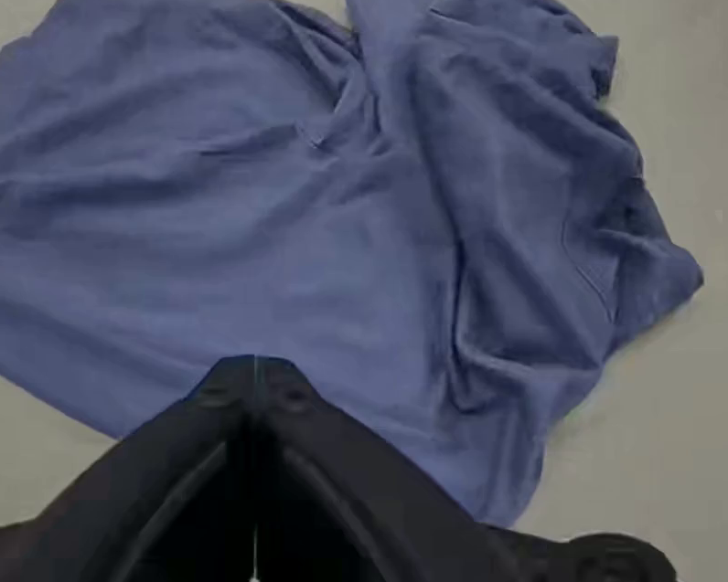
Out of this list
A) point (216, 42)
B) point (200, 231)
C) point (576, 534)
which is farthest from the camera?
point (216, 42)

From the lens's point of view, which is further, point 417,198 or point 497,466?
point 417,198

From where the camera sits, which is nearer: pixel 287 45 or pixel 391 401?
pixel 391 401

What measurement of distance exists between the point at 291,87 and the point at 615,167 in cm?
21.0

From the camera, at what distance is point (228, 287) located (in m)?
0.27

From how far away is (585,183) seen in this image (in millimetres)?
274

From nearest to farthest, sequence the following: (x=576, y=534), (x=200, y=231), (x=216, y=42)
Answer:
(x=576, y=534), (x=200, y=231), (x=216, y=42)

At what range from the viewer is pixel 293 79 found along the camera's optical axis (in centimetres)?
32.8

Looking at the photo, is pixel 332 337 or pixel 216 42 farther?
pixel 216 42

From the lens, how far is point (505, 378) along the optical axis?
0.24 m

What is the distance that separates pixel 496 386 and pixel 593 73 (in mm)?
207

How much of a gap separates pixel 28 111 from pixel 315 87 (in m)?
0.22

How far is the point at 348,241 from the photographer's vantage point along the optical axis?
11.02 inches

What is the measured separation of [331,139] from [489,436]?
18.7 cm

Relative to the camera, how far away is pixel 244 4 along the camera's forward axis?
345mm

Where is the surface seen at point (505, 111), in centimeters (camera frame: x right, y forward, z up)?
(8.4, 28.2, 9.8)

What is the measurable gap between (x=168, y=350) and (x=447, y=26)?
261 millimetres

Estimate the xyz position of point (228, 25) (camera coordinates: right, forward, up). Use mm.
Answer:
(-99, 345, 199)

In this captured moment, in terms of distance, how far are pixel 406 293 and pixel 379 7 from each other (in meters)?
0.21

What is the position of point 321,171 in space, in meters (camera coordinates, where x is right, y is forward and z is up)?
(-0.024, 0.292, 0.068)

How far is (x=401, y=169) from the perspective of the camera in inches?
11.39

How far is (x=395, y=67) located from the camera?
30.5 centimetres

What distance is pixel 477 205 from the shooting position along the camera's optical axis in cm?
26.6
